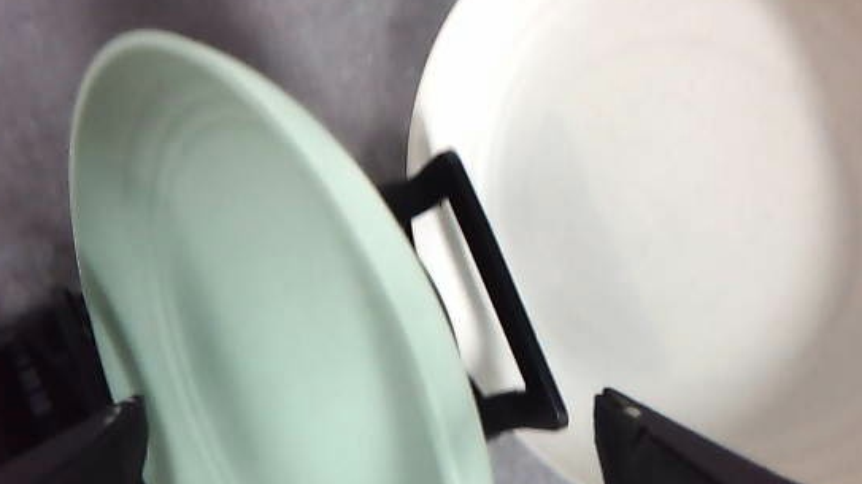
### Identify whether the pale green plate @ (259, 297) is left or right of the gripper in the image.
left

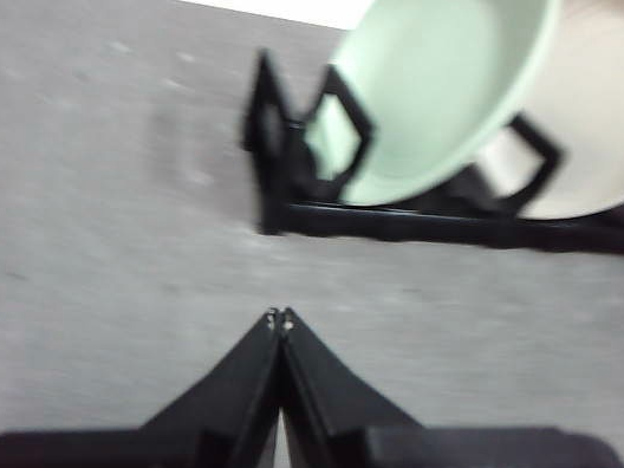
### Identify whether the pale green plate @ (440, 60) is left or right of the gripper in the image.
right

